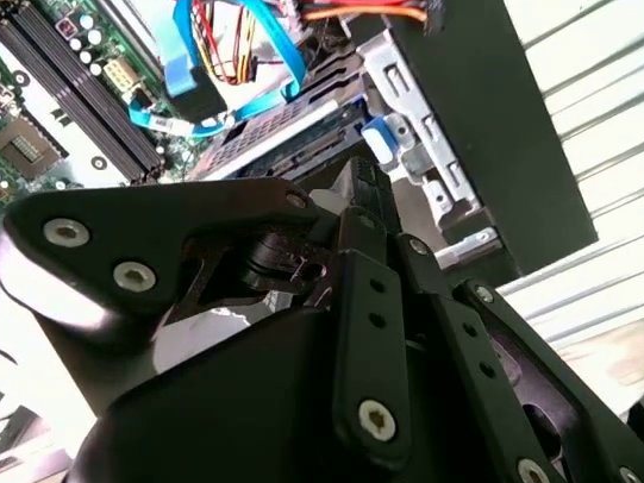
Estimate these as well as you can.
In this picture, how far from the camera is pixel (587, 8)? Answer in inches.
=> Estimated at 12.1in.
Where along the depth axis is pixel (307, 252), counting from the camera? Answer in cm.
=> Pixel (307, 252) sits about 11.5cm away.
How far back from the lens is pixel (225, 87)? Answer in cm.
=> Pixel (225, 87) sits about 33.2cm away.
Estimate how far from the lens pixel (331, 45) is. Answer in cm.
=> Somewhere near 28.9cm.
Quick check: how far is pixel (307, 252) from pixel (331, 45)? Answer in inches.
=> My estimate is 8.4in.
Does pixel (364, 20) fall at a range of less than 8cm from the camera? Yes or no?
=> no
